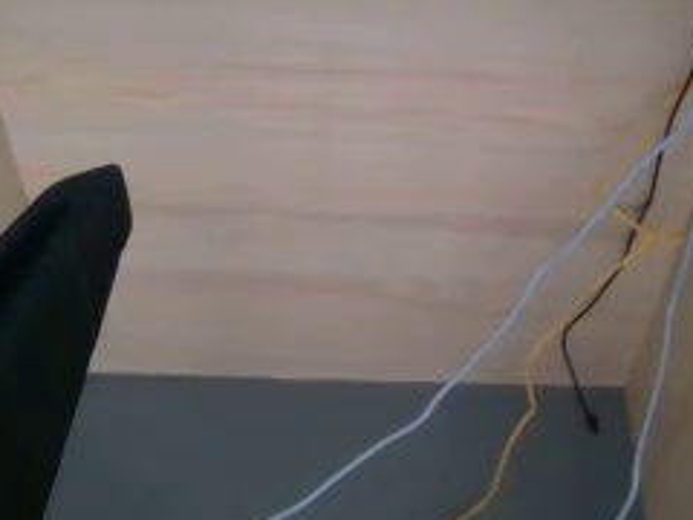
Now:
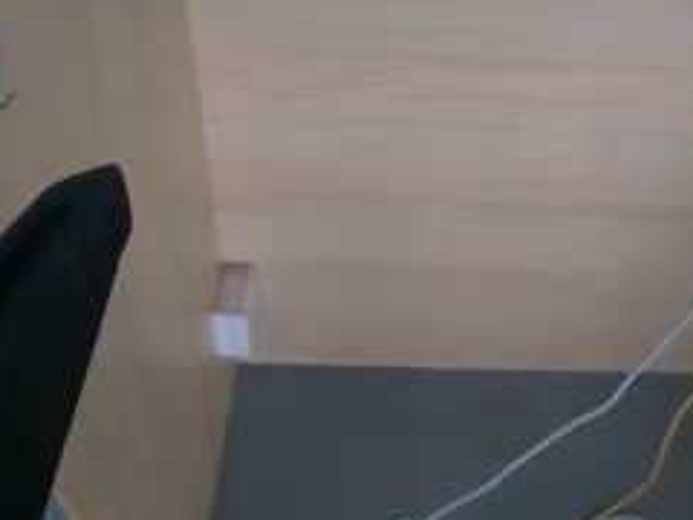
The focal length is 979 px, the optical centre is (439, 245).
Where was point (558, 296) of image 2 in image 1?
[399, 307]
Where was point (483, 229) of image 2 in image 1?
[309, 239]
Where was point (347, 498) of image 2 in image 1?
[180, 511]
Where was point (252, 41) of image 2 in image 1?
[36, 48]
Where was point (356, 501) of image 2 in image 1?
[188, 514]
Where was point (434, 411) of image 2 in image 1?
[280, 423]
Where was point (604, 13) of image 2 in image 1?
[392, 20]
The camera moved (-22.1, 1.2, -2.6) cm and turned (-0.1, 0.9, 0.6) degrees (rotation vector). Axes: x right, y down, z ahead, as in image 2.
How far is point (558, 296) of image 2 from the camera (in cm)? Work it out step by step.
In image 1: (399, 307)
Lens distortion: small
With the camera's turn undone = (399, 307) rotated by (0.1, -0.9, -0.6) degrees = (384, 306)
Disparity in x = 384 - 558 = -174 px
Pixels from centre = 384 - 439 = -55 px
Depth = (focal length * move right - pixels from centre * move ahead) / disparity = (979 * (-22.1) - (-55) * (-2.6)) / (-174) = (-21635.9 - 143) / (-174) = -21778.9 / (-174) = 125.2 cm
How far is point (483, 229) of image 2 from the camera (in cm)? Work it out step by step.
In image 1: (309, 239)
Lens distortion: small
With the camera's turn undone = (309, 239) rotated by (0.1, -0.9, -0.6) degrees = (293, 239)
Disparity in x = 293 - 483 = -190 px
Pixels from centre = 293 - 439 = -146 px
Depth = (focal length * move right - pixels from centre * move ahead) / disparity = (979 * (-22.1) - (-146) * (-2.6)) / (-190) = (-21635.9 - 379.6) / (-190) = -22015.5 / (-190) = 115.9 cm
